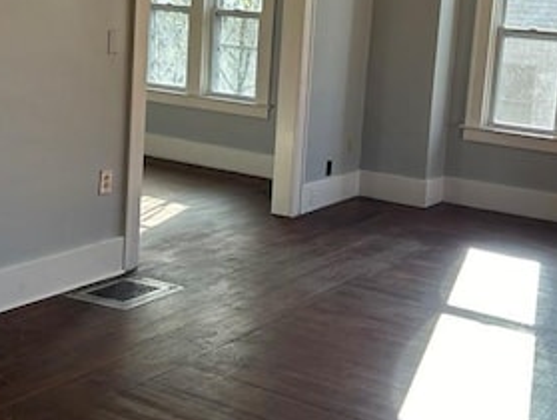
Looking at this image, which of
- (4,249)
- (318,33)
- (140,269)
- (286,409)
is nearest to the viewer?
(286,409)

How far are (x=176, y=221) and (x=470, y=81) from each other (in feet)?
7.43

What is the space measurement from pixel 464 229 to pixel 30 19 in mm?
3123

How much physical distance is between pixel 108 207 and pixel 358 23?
2.52m

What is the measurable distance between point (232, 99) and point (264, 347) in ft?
11.7

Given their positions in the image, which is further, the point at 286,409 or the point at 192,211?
the point at 192,211

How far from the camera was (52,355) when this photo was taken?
352cm

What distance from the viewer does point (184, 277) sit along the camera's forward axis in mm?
4546

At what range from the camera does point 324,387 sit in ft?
11.2

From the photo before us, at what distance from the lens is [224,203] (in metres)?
6.10

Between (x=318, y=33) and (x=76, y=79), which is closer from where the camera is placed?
(x=76, y=79)

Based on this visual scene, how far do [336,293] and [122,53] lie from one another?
5.00ft

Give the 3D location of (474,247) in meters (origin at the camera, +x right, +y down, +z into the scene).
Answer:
(1.13, 0.21, 5.38)

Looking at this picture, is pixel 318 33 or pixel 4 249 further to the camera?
pixel 318 33

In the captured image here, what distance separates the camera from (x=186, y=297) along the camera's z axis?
14.0ft

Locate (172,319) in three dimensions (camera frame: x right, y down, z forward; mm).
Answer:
(-454, 461, 3979)

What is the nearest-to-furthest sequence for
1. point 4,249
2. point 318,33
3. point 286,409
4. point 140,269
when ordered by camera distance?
1. point 286,409
2. point 4,249
3. point 140,269
4. point 318,33

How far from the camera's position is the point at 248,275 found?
4.65m

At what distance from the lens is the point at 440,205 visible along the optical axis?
6.39 metres

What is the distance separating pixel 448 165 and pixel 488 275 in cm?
173

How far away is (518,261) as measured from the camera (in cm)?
515

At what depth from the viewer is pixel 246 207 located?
603cm

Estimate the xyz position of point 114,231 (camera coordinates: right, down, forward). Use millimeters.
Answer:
(-791, 98, 4447)
